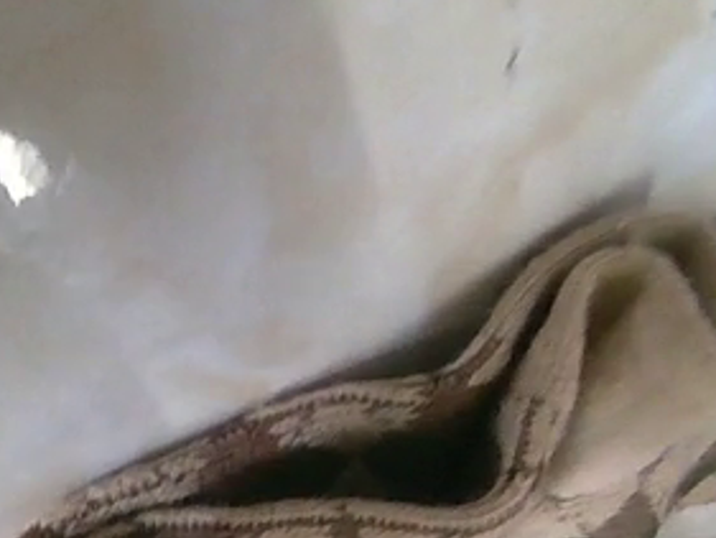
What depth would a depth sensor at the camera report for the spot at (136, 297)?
Roughly 101 millimetres.
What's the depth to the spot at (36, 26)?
Roughly 75 millimetres.
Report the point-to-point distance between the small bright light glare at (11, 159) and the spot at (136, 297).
Roughly 24 millimetres.
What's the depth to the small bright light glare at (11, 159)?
Roughly 81 millimetres.
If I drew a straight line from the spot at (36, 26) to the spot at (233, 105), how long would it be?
Roughly 22 millimetres.
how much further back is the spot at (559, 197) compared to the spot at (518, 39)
Roughly 25 millimetres.
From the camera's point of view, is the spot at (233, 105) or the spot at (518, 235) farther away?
The spot at (518, 235).
